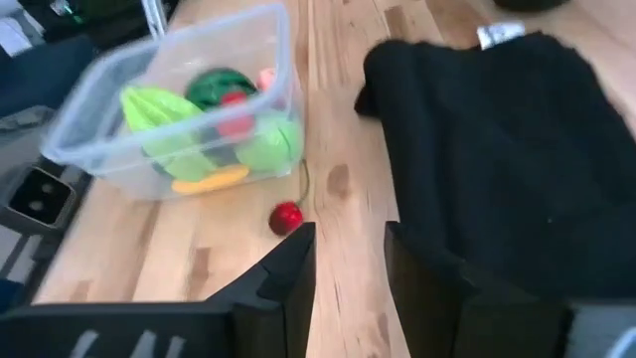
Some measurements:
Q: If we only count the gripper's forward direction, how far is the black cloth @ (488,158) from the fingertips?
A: about 0.093 m
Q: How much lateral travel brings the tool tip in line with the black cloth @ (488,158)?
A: right: 0.090 m
